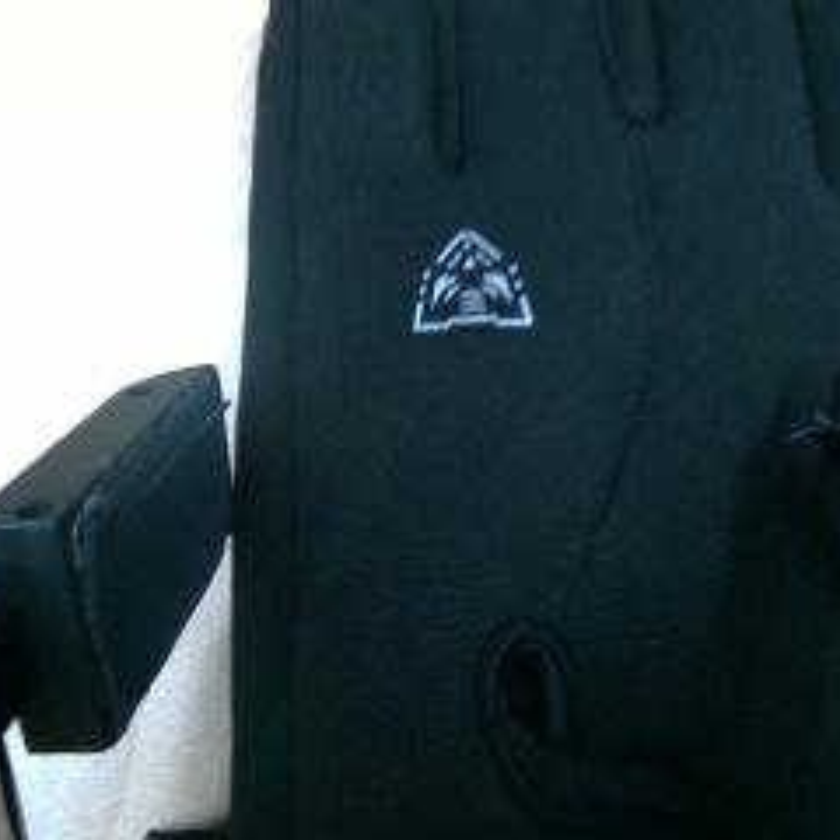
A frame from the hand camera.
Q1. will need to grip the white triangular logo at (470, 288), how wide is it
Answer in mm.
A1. The real width of the white triangular logo at (470, 288) is roughly 15 millimetres.

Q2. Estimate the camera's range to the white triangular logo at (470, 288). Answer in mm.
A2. In camera coordinates, the white triangular logo at (470, 288) has a depth of 112 millimetres.

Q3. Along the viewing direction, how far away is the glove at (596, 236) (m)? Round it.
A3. The camera is separated from the glove at (596, 236) by 0.12 metres.

